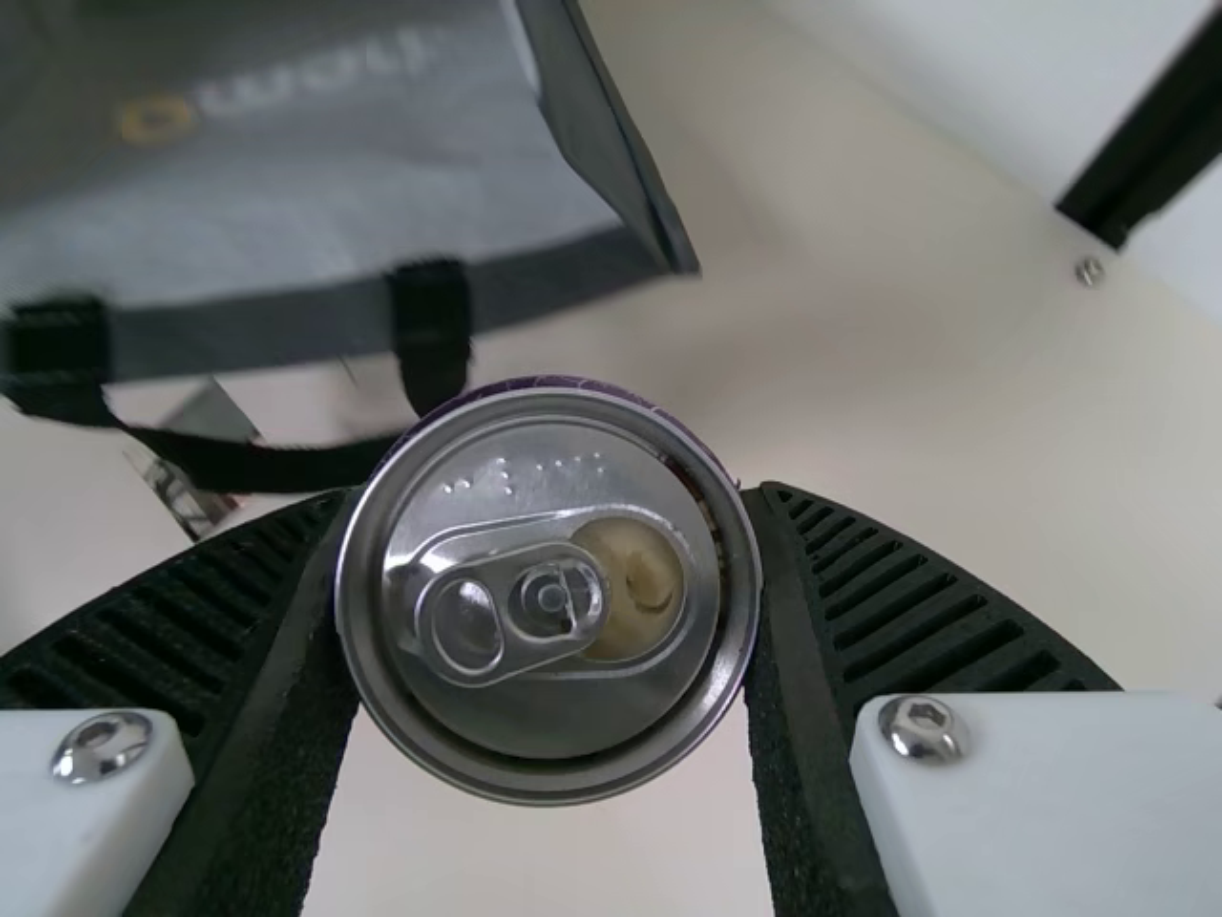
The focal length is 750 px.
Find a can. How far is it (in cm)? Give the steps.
Location: (548, 562)
Opposite edges: (482, 391), (616, 793)
Size in pixels = sqrt((616 - 482)^2 + (793 - 391)^2) = 424 px
True size ≈ 5.5 cm
Depth = focal length * true size / size in pixels = 750 * 5.5 / 424 = 9.7 cm
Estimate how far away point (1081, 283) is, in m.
0.377
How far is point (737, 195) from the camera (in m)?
0.406
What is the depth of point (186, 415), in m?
0.394
